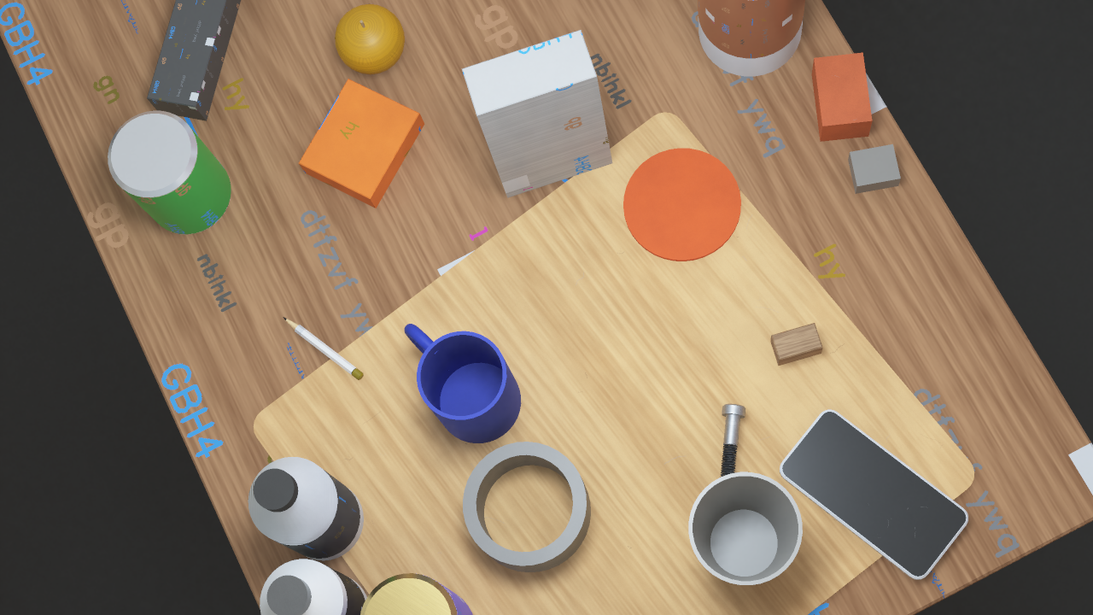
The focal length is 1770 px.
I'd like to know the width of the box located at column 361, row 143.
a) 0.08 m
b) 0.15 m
a
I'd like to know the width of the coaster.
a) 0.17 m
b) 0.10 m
b
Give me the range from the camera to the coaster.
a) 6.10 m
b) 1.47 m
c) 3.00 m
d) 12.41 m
b
